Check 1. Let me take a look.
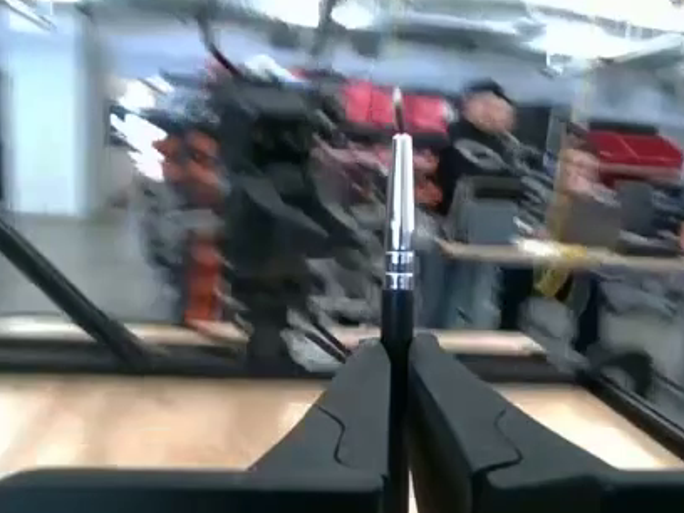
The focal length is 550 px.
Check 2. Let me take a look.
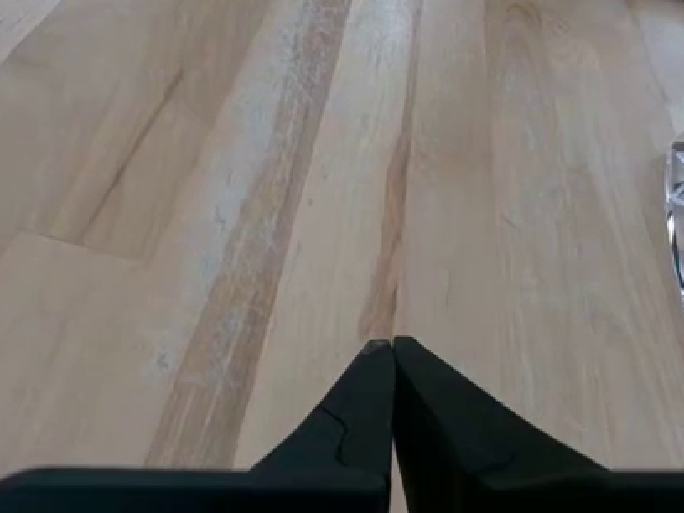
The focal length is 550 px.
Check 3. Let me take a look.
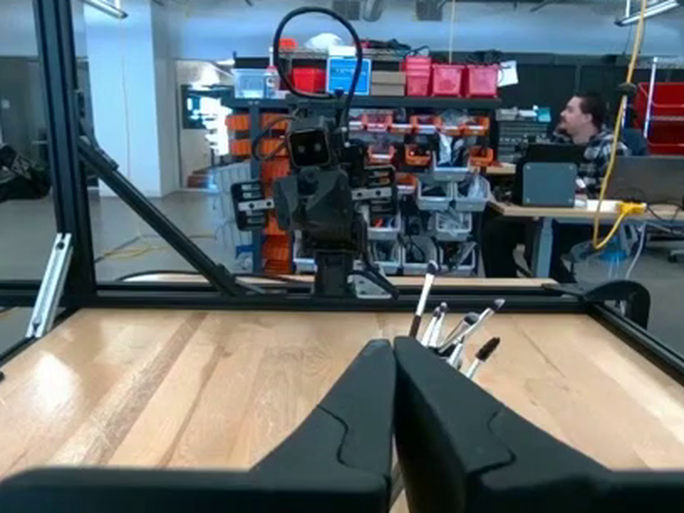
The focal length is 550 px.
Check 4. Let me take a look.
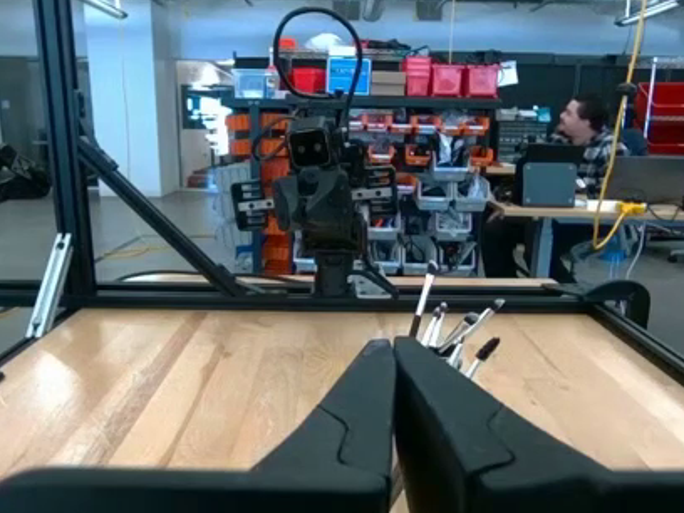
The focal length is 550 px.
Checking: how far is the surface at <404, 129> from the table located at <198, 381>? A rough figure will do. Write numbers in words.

one hundred seventy-three centimetres

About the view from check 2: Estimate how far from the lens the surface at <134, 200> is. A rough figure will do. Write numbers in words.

twenty-one centimetres

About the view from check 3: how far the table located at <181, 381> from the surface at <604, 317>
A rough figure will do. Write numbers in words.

fifty-five centimetres

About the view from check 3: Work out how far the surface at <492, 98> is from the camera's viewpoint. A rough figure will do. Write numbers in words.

two hundred twelve centimetres

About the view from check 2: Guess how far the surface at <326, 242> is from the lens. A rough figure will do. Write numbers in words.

twenty-three centimetres

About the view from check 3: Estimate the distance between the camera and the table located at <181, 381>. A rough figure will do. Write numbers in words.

fifty-five centimetres

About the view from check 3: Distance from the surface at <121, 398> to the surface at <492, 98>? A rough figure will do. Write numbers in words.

one hundred ninety-four centimetres

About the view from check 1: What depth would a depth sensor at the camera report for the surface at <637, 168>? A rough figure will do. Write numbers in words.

three hundred sixty-eight centimetres

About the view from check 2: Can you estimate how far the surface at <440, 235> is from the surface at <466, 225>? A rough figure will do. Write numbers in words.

two centimetres

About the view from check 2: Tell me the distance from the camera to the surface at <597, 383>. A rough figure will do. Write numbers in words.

twenty-two centimetres

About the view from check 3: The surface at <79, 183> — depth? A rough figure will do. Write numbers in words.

seventy-one centimetres

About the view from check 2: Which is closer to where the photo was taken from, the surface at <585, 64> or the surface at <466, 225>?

the surface at <466, 225>

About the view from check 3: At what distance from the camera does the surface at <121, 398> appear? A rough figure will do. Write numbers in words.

fifty-one centimetres

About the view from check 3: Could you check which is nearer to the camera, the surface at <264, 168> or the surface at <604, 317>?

the surface at <604, 317>

